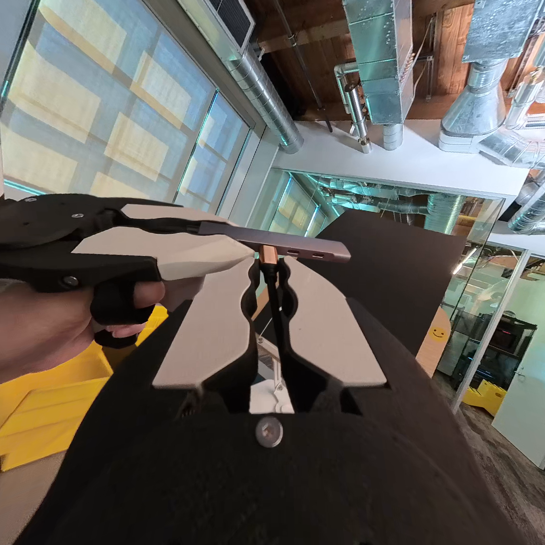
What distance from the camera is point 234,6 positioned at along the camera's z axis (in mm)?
1908

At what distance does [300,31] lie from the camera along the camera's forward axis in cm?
219.5

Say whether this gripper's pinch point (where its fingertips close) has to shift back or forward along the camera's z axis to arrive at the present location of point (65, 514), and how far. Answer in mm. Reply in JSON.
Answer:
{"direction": "back", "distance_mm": 104}

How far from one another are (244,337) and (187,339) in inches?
0.76

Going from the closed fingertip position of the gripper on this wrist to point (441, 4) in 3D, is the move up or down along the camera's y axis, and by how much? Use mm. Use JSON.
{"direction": "up", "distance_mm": 1900}

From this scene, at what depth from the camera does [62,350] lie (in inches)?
6.06

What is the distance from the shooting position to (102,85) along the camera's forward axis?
2.152 metres

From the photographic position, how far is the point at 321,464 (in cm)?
4.5

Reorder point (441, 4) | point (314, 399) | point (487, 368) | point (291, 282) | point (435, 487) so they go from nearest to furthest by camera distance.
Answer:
point (435, 487) < point (314, 399) < point (291, 282) < point (441, 4) < point (487, 368)

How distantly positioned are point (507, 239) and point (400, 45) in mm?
2829

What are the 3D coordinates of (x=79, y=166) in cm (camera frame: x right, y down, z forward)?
(-187.3, -102.4, 221.4)

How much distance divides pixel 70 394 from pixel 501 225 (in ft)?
14.442

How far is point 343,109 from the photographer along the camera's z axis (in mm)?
3195

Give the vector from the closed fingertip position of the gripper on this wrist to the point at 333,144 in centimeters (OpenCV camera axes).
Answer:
(84.1, -176.4, 300.6)

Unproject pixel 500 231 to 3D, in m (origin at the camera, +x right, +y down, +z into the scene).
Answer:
(3.059, -0.550, 3.067)

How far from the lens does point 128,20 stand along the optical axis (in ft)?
6.990

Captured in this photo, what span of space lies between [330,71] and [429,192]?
203.5cm

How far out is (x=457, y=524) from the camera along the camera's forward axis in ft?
0.127

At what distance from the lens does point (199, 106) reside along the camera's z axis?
9.462 ft

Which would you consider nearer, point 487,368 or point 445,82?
point 445,82

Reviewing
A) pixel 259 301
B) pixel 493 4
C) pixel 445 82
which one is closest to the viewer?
pixel 259 301

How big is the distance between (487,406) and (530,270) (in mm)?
2546

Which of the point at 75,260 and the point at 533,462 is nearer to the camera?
the point at 75,260

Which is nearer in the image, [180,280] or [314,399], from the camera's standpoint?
[314,399]

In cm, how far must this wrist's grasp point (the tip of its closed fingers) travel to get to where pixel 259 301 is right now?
38.5

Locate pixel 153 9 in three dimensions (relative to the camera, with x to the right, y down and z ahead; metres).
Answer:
(-1.136, -2.518, 2.187)

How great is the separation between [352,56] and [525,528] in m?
4.367
